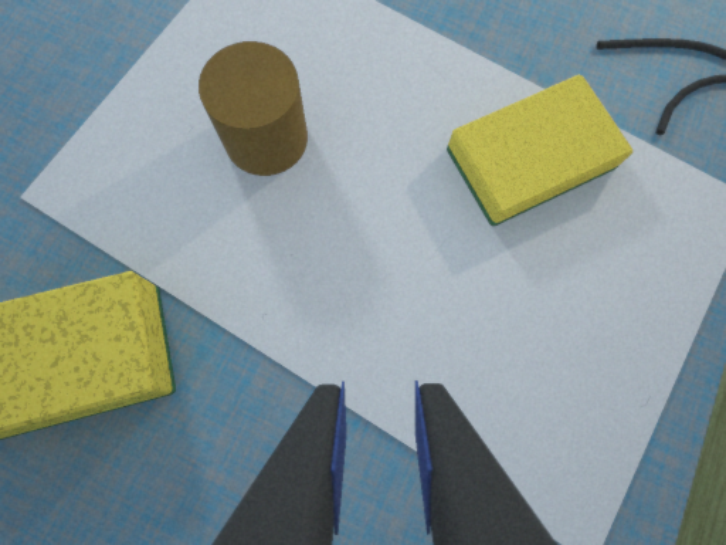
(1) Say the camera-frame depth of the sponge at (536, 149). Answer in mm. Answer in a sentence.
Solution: The camera sees the sponge at (536, 149) at a depth of 316 millimetres.
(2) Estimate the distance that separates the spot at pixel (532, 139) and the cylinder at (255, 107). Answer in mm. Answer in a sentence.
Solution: The cylinder at (255, 107) lies at a distance from the spot at pixel (532, 139) of about 168 millimetres.
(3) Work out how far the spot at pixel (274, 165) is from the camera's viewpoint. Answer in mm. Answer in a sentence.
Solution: The distance between the camera and the spot at pixel (274, 165) comes out to 323 millimetres.
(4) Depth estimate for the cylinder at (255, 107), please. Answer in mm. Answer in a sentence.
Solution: In camera coordinates, the cylinder at (255, 107) has a depth of 281 millimetres.
